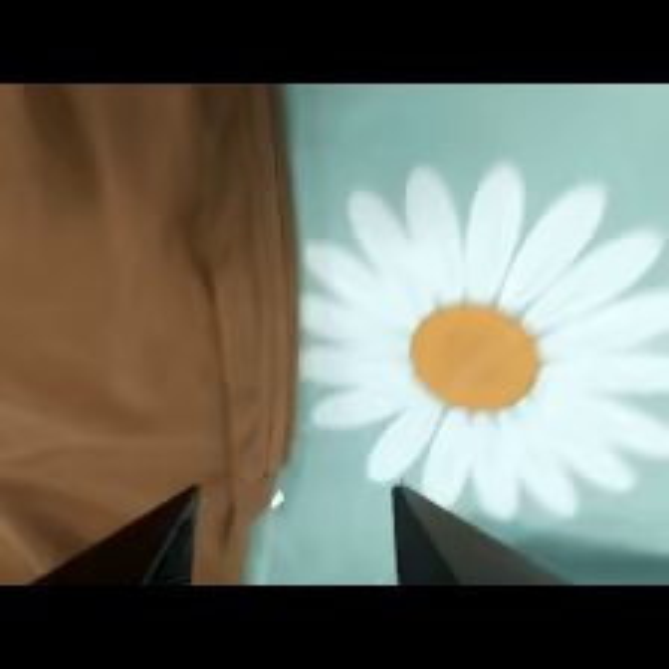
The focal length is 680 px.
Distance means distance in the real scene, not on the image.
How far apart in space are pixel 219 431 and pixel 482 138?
0.140 meters

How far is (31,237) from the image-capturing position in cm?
25.4

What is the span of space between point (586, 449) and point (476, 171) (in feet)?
0.302

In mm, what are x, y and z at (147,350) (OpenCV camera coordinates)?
(-54, -8, 259)

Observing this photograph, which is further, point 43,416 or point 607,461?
point 43,416

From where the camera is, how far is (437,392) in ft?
0.737

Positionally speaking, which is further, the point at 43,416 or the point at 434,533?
the point at 43,416

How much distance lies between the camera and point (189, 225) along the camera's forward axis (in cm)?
22.7

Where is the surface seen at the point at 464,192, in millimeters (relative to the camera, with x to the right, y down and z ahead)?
(50, -51, 195)

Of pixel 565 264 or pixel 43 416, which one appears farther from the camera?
pixel 43 416

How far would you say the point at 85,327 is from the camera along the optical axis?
26.6cm

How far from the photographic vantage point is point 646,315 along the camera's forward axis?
0.192m

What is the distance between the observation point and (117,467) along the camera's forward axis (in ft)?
0.946

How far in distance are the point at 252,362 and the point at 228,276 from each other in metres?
0.032

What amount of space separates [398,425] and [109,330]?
11.5 centimetres

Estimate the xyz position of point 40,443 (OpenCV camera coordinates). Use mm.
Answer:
(-108, 31, 297)

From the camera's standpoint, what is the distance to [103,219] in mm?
238

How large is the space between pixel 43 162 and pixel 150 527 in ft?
0.467

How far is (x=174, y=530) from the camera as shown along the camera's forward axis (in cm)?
16.4

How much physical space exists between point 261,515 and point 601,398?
0.138m

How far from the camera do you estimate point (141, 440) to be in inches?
10.89
